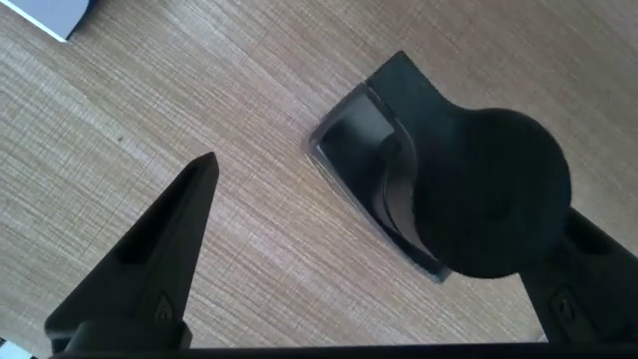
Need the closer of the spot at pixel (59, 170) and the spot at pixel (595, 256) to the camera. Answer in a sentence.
The spot at pixel (59, 170) and the spot at pixel (595, 256) differ in depth, and the closer of them is the spot at pixel (595, 256).
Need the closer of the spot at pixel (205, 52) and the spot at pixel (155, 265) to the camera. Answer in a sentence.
The spot at pixel (205, 52) and the spot at pixel (155, 265) differ in depth, and the closer of them is the spot at pixel (155, 265).
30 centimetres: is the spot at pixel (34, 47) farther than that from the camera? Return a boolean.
False
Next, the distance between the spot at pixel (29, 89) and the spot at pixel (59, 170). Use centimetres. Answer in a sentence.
The spot at pixel (59, 170) lies at a distance from the spot at pixel (29, 89) of about 4.5 centimetres.
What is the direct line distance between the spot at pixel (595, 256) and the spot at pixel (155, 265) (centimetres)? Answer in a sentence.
The 3D distance between the spot at pixel (595, 256) and the spot at pixel (155, 265) comes to 9.9 centimetres.
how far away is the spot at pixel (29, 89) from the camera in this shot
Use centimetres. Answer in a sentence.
The spot at pixel (29, 89) appears at a camera distance of 17.0 centimetres.
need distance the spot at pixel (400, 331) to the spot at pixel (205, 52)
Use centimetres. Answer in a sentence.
The spot at pixel (205, 52) lies at a distance from the spot at pixel (400, 331) of about 20.2 centimetres.
